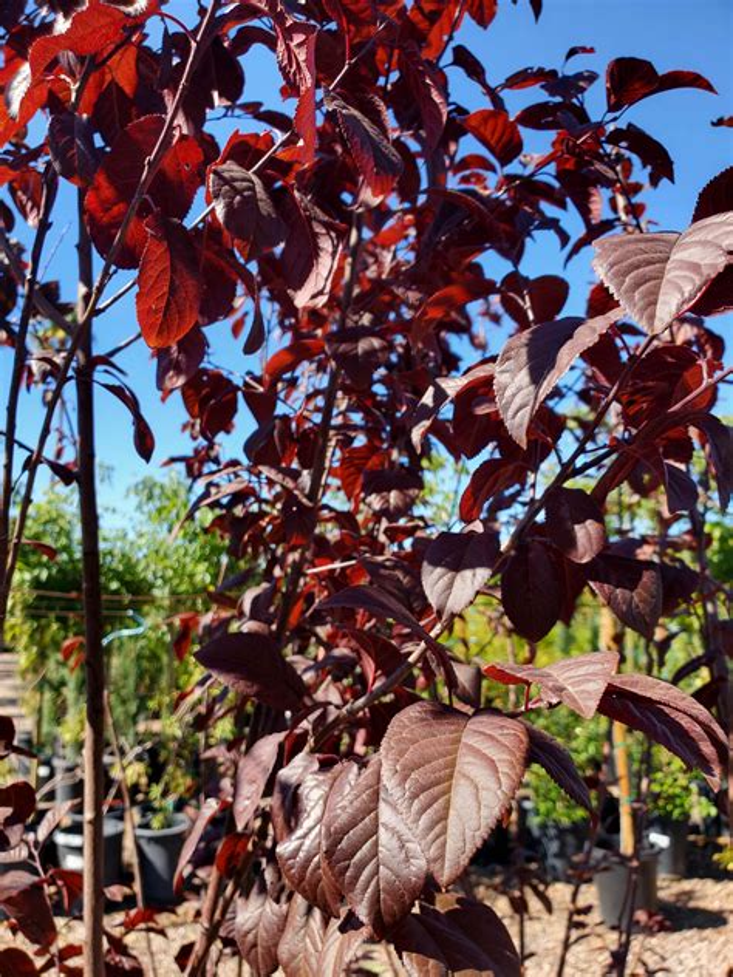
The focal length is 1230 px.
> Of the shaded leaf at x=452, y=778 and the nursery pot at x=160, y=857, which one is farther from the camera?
The nursery pot.
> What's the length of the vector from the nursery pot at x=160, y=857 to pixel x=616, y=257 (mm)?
2880 mm.
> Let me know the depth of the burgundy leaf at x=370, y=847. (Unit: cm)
62.8 cm.
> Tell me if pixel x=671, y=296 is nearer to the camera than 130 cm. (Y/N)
Y.
